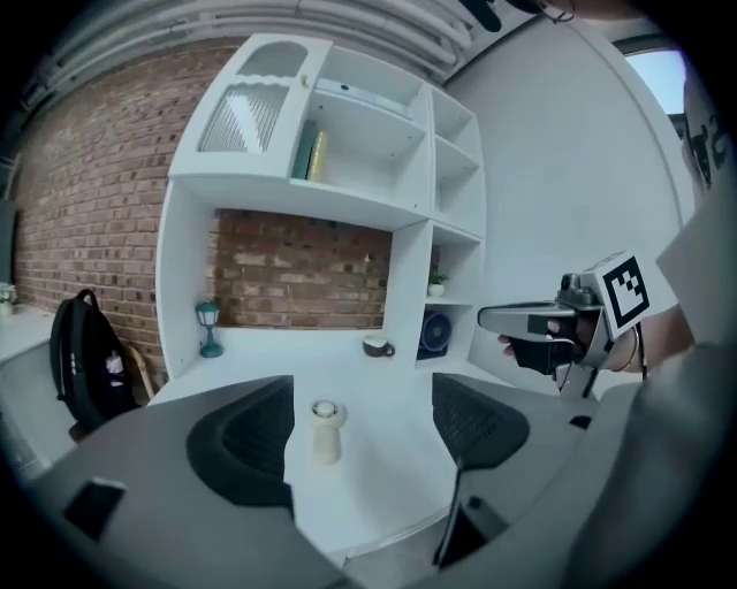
Prompt: Quick one: depth of the fan at pixel (326, 427)? Measure in cm. Round it. Spell it out.
Response: Twenty-nine centimetres

Prompt: For this image, determine the depth of the spot at (230, 255). Measure in cm. Round it. Spell it out.
Response: Fifty-eight centimetres

Prompt: Camera-to-spot at (390, 241) range? Measure in cm. Round it. Spell it out.
Response: Eighty-three centimetres

Prompt: I'd like the distance from the camera to the spot at (404, 414). Measure in cm. Round it. Spell it out.
Response: Thirty-seven centimetres

Prompt: For this image, determine the depth of the spot at (486, 298). Measure in cm. Round it. Spell it out.
Response: Eighty centimetres

Prompt: From where this photo was taken, how far away is the spot at (288, 160)? Measure in cm. Round it. Spell it out.
Response: Thirty-three centimetres

Prompt: What is the distance between the fan at pixel (326, 427) and the spot at (390, 241), measured point to point? Measure in cm. Round it. Spell it out.
Response: Seventy-eight centimetres

